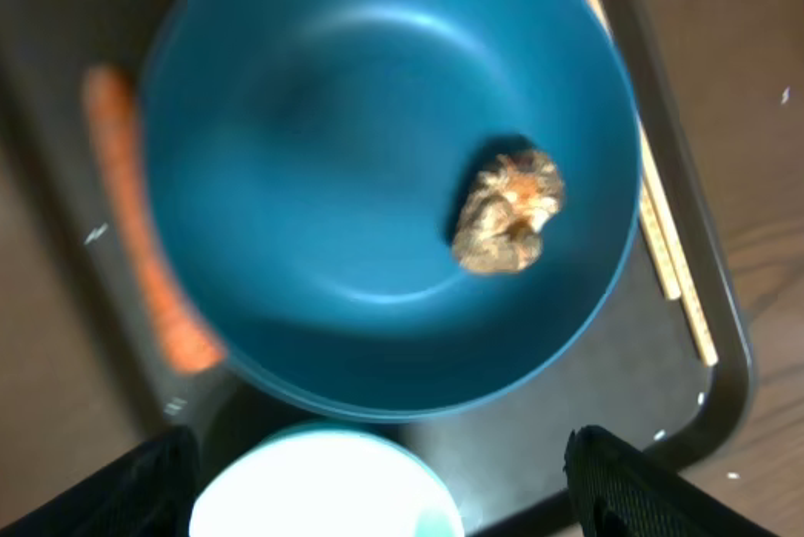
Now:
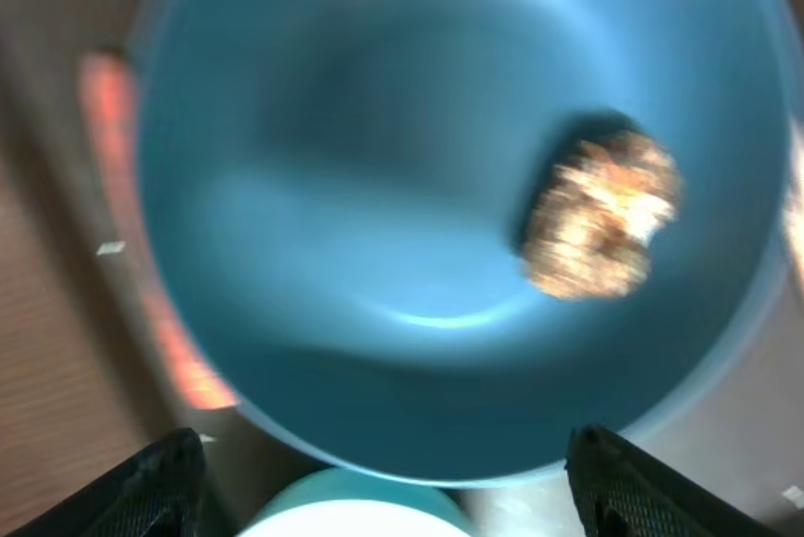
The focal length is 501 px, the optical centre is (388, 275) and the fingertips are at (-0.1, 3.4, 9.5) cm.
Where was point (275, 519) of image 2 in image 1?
[250, 458]
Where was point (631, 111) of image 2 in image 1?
[531, 133]
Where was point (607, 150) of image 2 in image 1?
[514, 161]
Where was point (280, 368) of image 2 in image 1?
[258, 330]
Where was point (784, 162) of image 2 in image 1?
[631, 167]
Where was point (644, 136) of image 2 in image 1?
[542, 151]
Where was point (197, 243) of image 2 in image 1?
[190, 225]
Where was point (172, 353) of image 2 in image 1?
[159, 322]
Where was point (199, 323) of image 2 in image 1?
[196, 293]
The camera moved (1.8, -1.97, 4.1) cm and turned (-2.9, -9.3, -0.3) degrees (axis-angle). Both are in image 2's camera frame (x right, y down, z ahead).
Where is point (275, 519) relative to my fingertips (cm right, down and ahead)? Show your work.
Same point in image 1: (250, 458)
Lens distortion: small
Without the rotation = (250, 458) rotated by (2.9, 9.3, 0.3) degrees = (335, 424)
Parallax in y = 424 - 519 = -95 px
Pixels from centre = 424 - 275 = 149 px
Depth = (focal length · move down - pixels from centre · move ahead) / parallax = (501 · (-1.97) - 149 · 4.1) / (-95) = (-986.97 - 610.9) / (-95) = -1597.87 / (-95) = 16.8 cm
Right of the camera = (x - centre x) · depth / focal length = (275 - 388) · 16.8 / 501 = -3.8 cm
Down from the camera = (y - centre y) · depth / focal length = (519 - 275) · 16.8 / 501 = 8.2 cm
Offset = (right, down, depth) - fingertips = (-3.8, 8.2, 16.8) - (-0.1, 3.4, 9.5) = (-3.7, 4.8, 7.3) cm
Between the fingers? no
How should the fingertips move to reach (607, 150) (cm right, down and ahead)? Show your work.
Same point in image 1: (514, 161)
Lens distortion: small
Without the rotation = (514, 161) rotated by (2.9, 9.3, 0.3) degrees = (608, 127)
Parallax in y = 127 - 150 = -23 px
Pixels from centre = 127 - 275 = -148 px
Depth = (focal length · move down - pixels from centre · move ahead) / parallax = (501 · (-1.97) - (-148) · 4.1) / (-23) = (-986.97 - (-606.8)) / (-23) = -380.17 / (-23) = 16.5 cm
Right of the camera = (x - centre x) · depth / focal length = (607 - 388) · 16.5 / 501 = 7.2 cm
Down from the camera = (y - centre y) · depth / focal length = (150 - 275) · 16.5 / 501 = -4.1 cm
Offset = (right, down, depth) - fingertips = (7.2, -4.1, 16.5) - (-0.1, 3.4, 9.5) = (7.3, -7.5, 7.0) cm
Between the fingers? no
